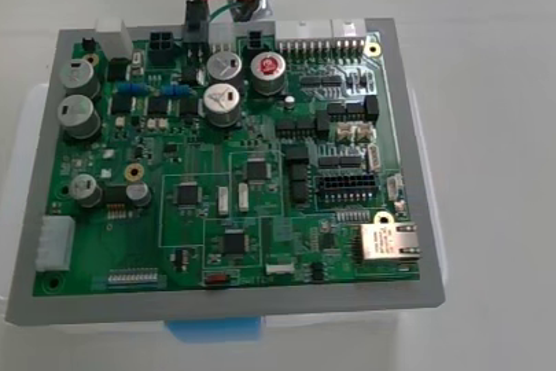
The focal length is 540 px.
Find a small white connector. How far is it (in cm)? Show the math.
Location: (56, 238)
Endpoints: (51, 269), (60, 216)
Apparent size = √((60 − 51)² + (269 − 216)²) = 54 px
True size ≈ 2.4 cm
Depth = focal length × true size / apparent size = 540 × 2.4 / 54 = 24.0 cm
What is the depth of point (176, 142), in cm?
27.1
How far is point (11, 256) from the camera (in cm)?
27.9
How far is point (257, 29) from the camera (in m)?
0.300
